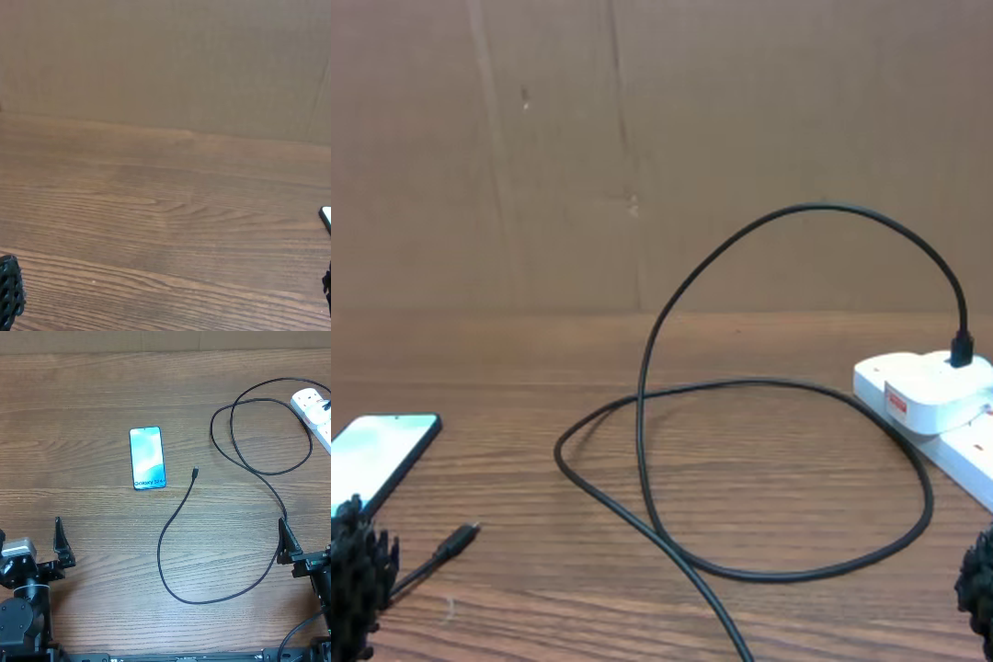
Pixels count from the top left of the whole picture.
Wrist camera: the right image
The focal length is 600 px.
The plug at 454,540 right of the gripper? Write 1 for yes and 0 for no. 0
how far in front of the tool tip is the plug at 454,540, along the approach 19.8 cm
